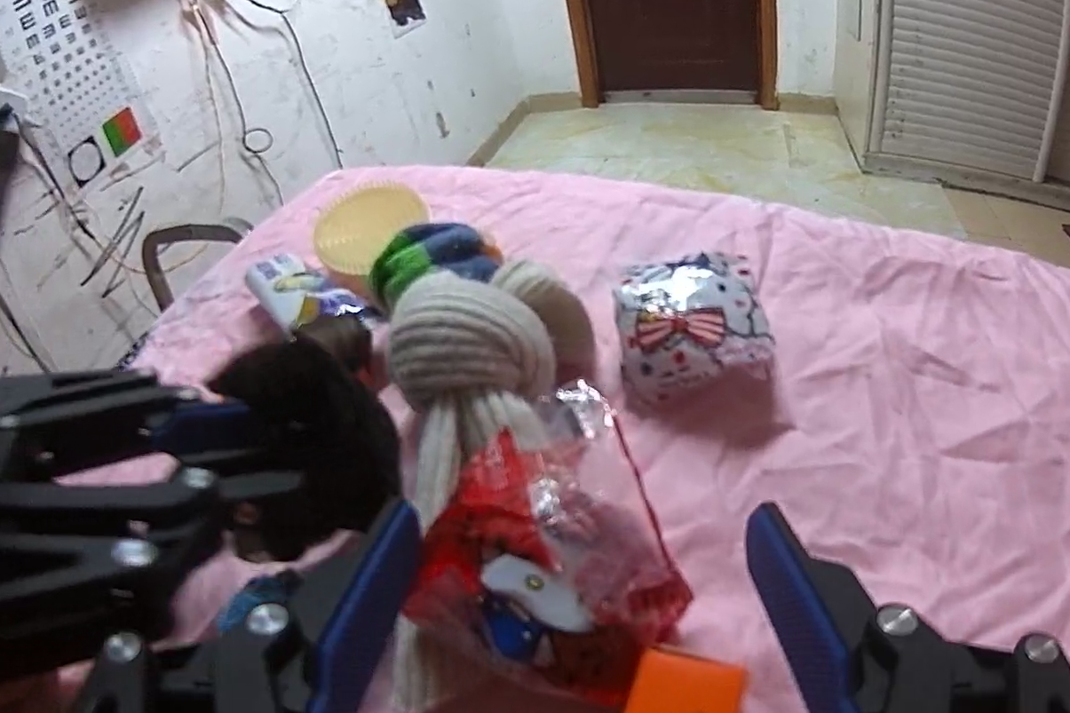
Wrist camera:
Comparing closeness to the camera, which of these claims is a mistake: the silver Hello Kitty packet at (693, 325) is nearer or the red crinkled snack wrapper is nearer?
the silver Hello Kitty packet is nearer

Suppose you skip the red crinkled snack wrapper except when it is nearer the camera than the silver Hello Kitty packet at (693, 325). Do you skip the red crinkled snack wrapper?
no

